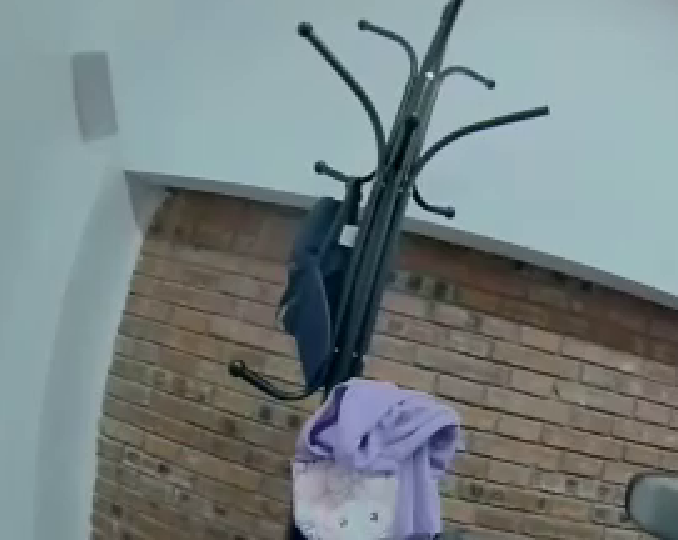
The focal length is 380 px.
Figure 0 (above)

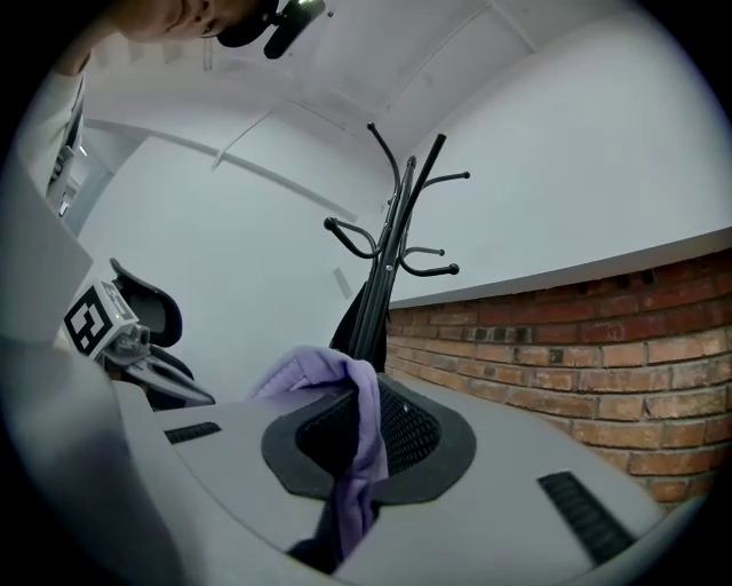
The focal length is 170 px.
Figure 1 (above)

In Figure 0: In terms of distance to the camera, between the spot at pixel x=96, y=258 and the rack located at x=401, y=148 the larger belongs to the spot at pixel x=96, y=258.
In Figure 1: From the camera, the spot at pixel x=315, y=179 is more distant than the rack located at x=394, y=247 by 90.7 cm.
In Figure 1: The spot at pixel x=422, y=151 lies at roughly 122.2 cm from the camera.
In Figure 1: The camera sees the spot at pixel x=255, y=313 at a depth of 94.8 cm.
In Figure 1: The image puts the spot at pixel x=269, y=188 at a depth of 108.2 cm.
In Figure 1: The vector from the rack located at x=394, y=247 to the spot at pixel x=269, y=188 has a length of 132.6 cm.
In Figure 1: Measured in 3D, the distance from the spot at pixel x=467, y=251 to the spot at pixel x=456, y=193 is 33.4 cm.
